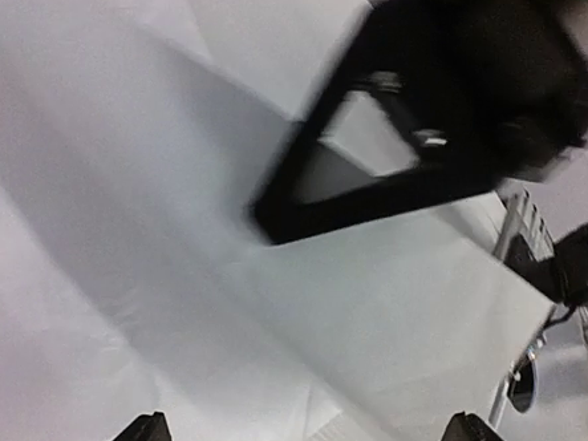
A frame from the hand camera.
[request] Tell me the distance from the camera to the paper seen at (98, 243). Reply in plain English.
[reply] The camera is separated from the paper seen at (98, 243) by 10.0 inches.
[request] Tell me the distance from the camera to the spot at (56, 264). Reply in plain English.
[reply] The camera is separated from the spot at (56, 264) by 9.2 inches.
[request] Tell me the distance from the camera to the spot at (226, 360). Reply in plain English.
[reply] The camera is separated from the spot at (226, 360) by 11.1 inches.
[request] Tell me the distance from the camera to the spot at (213, 311). Reply in plain English.
[reply] The camera is separated from the spot at (213, 311) by 11.4 inches.
